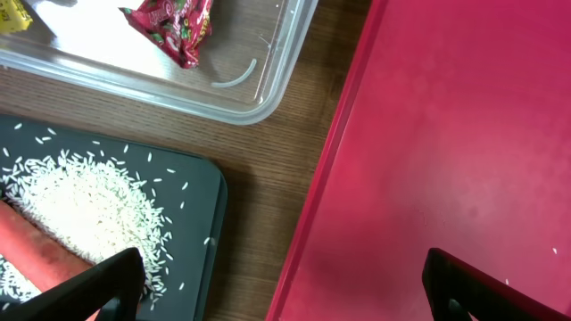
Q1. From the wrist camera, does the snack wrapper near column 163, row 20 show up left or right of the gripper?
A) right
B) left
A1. B) left

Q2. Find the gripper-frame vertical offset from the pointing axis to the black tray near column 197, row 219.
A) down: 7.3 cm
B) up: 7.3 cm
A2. A) down: 7.3 cm

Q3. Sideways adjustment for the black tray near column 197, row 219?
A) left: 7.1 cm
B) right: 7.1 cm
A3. A) left: 7.1 cm

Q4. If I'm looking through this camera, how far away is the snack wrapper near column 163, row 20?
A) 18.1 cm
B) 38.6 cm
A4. A) 18.1 cm

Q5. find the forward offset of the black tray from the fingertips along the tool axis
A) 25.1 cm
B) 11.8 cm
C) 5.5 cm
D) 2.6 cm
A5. B) 11.8 cm

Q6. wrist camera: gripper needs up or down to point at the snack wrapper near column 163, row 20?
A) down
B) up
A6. B) up

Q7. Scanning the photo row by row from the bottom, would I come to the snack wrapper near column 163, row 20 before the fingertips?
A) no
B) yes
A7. A) no

